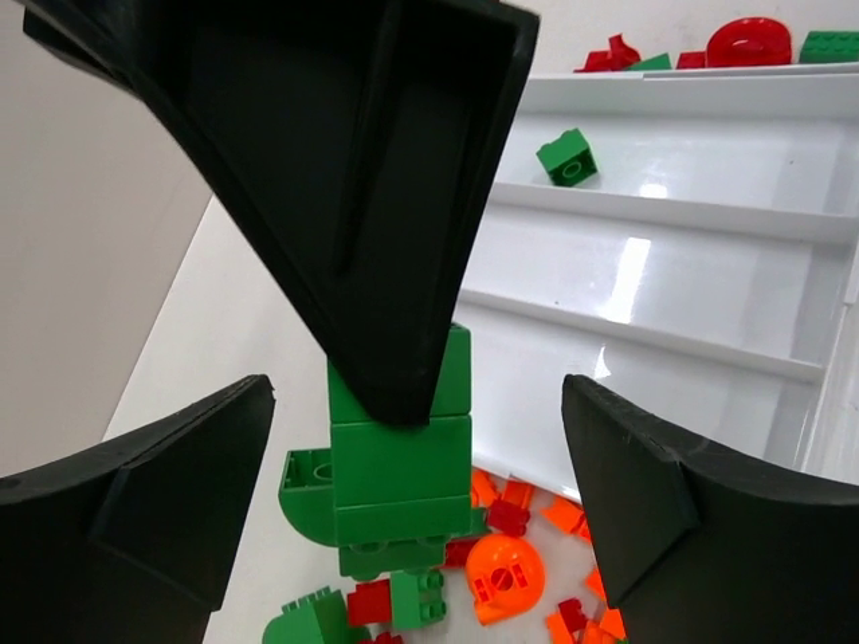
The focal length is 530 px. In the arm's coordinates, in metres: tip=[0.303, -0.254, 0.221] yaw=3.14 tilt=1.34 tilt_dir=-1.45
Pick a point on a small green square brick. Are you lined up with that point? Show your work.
Small green square brick: at (385, 463)
Spot straight below the gripper: (412, 386)
Offset right in the picture ≈ 0.004 m
Offset up in the picture ≈ -0.025 m
Picture right, in the arm's axes = (cos(yaw), sin(yaw)) = (cos(3.14), sin(3.14)) = (-1.000, 0.002)
Picture up, in the arm's axes = (-sin(yaw), cos(yaw)) = (-0.002, -1.000)
Move = offset right × picture right + offset up × picture up = 0.004 × (-1.000, 0.002) + (-0.025) × (-0.002, -1.000) = (-0.004, 0.025) m
Target = tip + move = (0.303, -0.254) + (-0.004, 0.025) = (0.299, -0.229) m
Distance to move = √((-0.004)² + 0.025²) = 0.025 m
Lined up (within 0.02 m)? 0.025 ≥ 0.02, so no
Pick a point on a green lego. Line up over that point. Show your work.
Green lego: at (565, 157)
Spot straight below the gripper: (412, 386)
Offset right in the picture ≈ 0.021 m
Offset up in the picture ≈ 0.202 m
Picture right, in the arm's axes = (cos(yaw), sin(yaw)) = (cos(3.14), sin(3.14)) = (-1.000, 0.002)
Picture up, in the arm's axes = (-sin(yaw), cos(yaw)) = (-0.002, -1.000)
Move = offset right × picture right + offset up × picture up = 0.021 × (-1.000, 0.002) + 0.202 × (-0.002, -1.000) = (-0.021, -0.202) m
Target = tip + move = (0.303, -0.254) + (-0.021, -0.202) = (0.282, -0.456) m
Distance to move = √((-0.021)² + (-0.202)²) = 0.203 m
Lined up before the move (within 0.02 m)? 0.203 ≥ 0.02, so no
